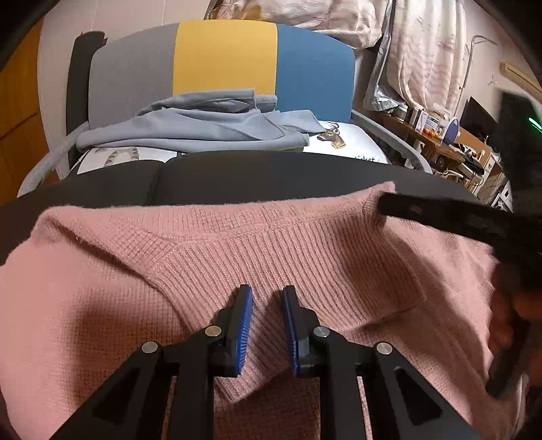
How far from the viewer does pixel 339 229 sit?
0.526 feet

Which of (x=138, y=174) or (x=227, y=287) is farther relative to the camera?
(x=138, y=174)

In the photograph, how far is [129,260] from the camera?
0.116 m

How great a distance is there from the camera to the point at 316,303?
12.5cm

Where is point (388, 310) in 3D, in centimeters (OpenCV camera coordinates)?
(9.0, 5.5, 12.7)

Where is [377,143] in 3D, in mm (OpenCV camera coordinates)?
(467, -390, 725)

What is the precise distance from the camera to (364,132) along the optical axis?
703mm

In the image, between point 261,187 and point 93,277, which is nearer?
point 93,277

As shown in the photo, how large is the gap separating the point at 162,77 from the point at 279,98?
450 mm

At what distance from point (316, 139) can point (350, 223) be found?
52.3cm

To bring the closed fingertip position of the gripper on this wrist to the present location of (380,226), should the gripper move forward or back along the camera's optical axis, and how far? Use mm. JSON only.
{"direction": "forward", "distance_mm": 34}

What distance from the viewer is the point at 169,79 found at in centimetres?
52.3

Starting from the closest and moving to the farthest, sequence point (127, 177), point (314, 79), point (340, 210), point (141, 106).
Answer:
point (340, 210), point (127, 177), point (141, 106), point (314, 79)

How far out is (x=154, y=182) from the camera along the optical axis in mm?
226

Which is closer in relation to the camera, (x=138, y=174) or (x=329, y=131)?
(x=138, y=174)

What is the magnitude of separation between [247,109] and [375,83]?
840 millimetres

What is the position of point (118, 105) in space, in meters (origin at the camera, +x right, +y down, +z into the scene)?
(-0.553, -0.487, 0.511)

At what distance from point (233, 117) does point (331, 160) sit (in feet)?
1.355

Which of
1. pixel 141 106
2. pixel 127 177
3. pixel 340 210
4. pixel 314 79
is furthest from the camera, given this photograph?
pixel 314 79

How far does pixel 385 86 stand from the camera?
83.7 centimetres

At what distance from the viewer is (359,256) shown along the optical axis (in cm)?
14.9

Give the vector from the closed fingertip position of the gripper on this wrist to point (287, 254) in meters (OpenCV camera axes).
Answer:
(0.014, -0.022, 0.010)

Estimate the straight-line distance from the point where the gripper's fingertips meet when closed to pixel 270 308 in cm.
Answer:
1.5

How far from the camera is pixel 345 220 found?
16.6 cm

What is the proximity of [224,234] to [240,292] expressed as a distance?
47mm

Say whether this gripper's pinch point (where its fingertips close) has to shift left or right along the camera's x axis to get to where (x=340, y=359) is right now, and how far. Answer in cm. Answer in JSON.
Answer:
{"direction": "right", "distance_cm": 2.7}

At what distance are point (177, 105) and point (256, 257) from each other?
2.147 ft
